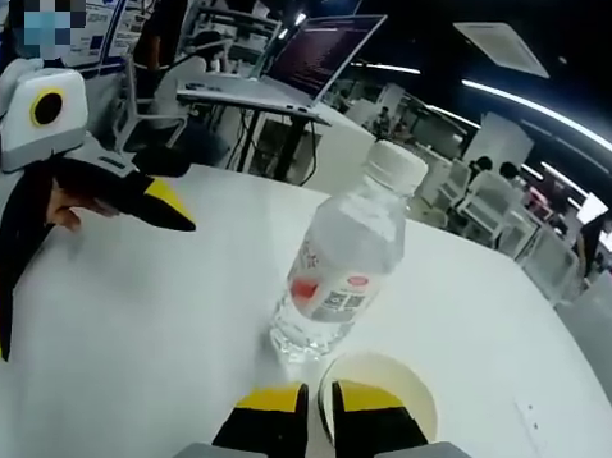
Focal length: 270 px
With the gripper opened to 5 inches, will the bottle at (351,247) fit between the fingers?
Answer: Yes.
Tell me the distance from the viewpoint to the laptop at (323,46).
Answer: 17.1 inches.
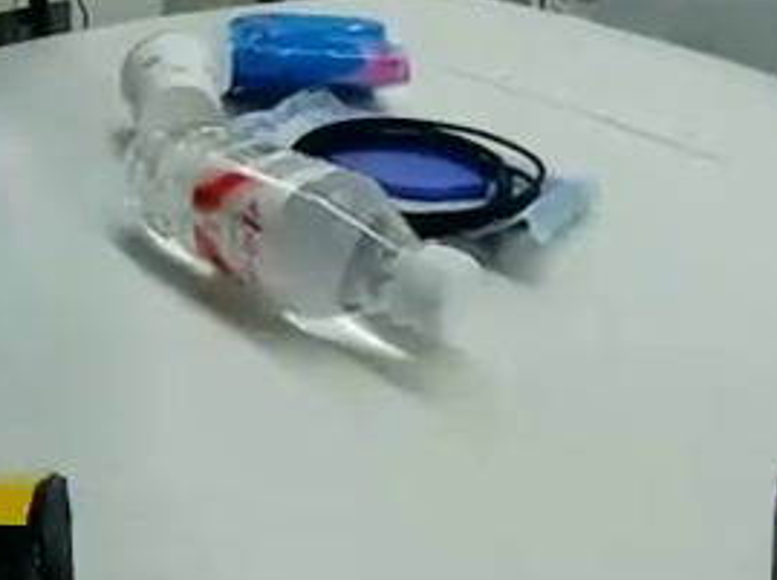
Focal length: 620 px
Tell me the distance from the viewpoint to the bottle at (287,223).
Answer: 8.7 inches.
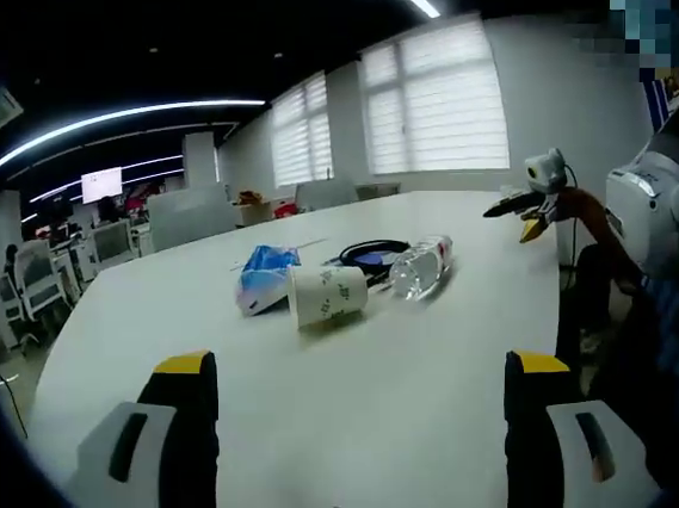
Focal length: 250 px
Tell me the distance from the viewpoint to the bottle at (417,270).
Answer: 12.2 inches.
